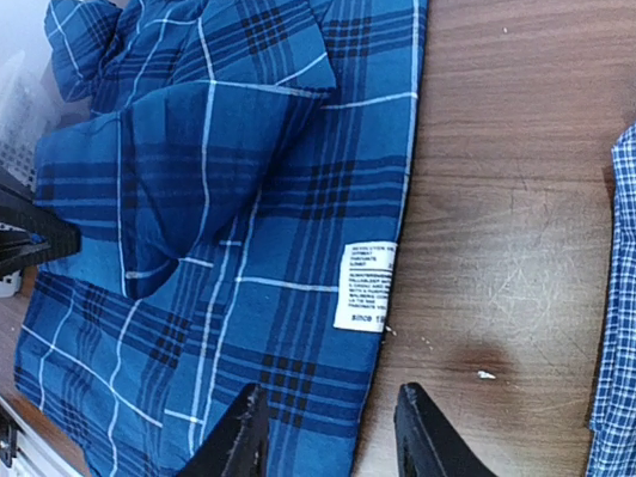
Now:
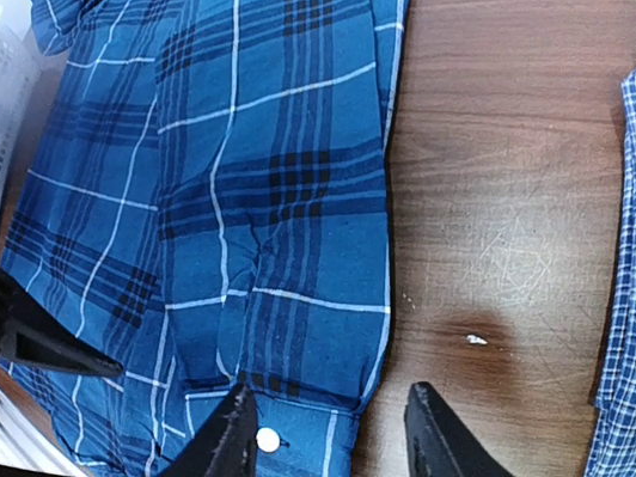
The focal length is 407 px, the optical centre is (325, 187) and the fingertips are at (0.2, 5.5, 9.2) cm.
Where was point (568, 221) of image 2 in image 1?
[564, 271]
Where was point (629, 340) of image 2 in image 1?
[616, 371]
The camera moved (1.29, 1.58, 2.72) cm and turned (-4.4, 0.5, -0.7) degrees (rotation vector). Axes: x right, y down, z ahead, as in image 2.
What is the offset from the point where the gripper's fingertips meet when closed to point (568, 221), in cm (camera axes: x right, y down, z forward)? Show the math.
Same point in image 1: (564, 271)
Lens distortion: too large to triangulate
Depth ≈ 16.4 cm
Right of the camera ≈ 11.2 cm
Down from the camera ≈ 1.6 cm
Offset = (right, down, depth) - fingertips = (11.2, 1.6, 16.4) - (0.2, 5.5, 9.2) = (11.0, -3.9, 7.2) cm
Between the fingers? no
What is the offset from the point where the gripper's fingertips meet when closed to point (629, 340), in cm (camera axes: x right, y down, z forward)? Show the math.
Same point in image 1: (616, 371)
Lens distortion: too large to triangulate
Depth ≈ 12.1 cm
Right of the camera ≈ 12.0 cm
Down from the camera ≈ 6.0 cm
Offset = (right, down, depth) - fingertips = (12.0, 6.0, 12.1) - (0.2, 5.5, 9.2) = (11.8, 0.5, 2.9) cm
Between the fingers? no
